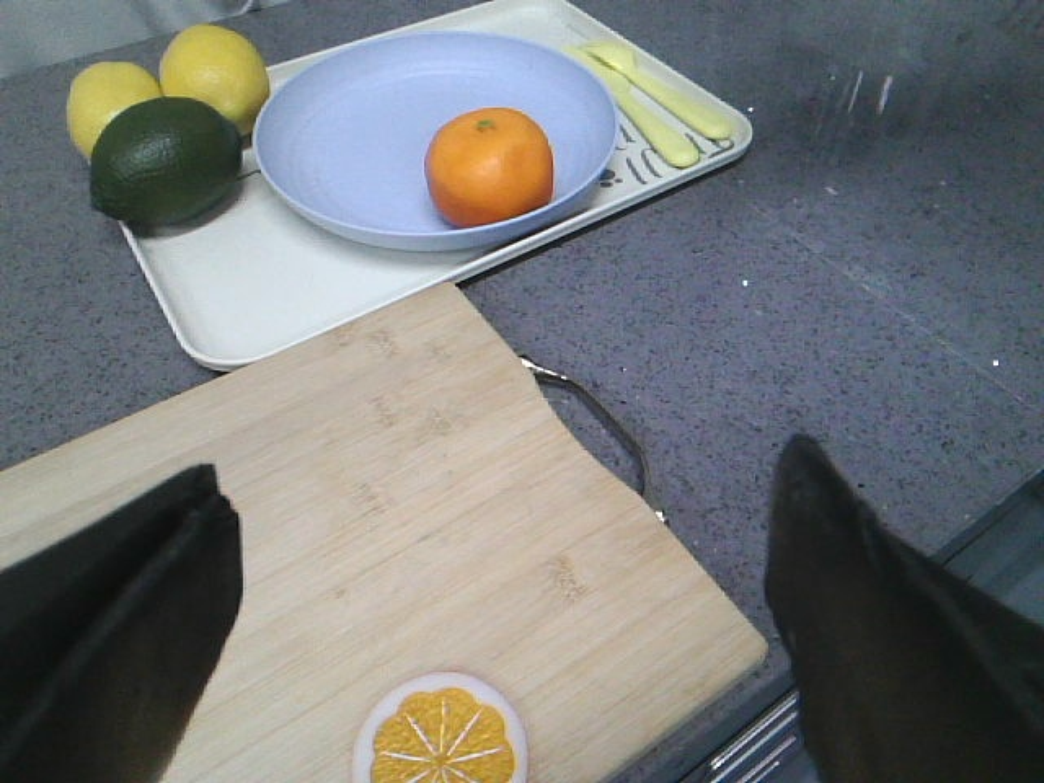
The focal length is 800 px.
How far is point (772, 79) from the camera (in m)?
0.589
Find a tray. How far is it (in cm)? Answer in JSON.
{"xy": [255, 281], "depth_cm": 44.6}
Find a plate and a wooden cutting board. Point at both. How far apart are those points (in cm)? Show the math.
Plate: at (343, 137), depth ≈ 54.3 cm
Wooden cutting board: at (433, 529), depth ≈ 32.8 cm
Offset across the image ≈ 23.4 cm
Depth offset = 54.3 − 32.8 = 21.5 cm
Straight-line distance = √(offset across the image² + depth offset²) = √(23.4² + 21.5²) = 31.8 cm
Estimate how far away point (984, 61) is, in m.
0.600
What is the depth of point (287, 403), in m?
0.371
